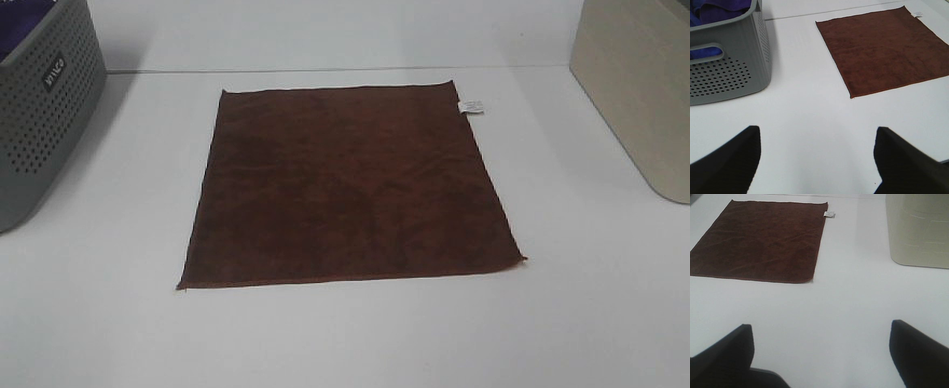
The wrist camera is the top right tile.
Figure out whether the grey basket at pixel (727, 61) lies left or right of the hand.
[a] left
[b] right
a
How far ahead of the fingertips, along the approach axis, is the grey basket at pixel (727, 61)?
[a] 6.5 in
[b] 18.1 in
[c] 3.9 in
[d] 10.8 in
d
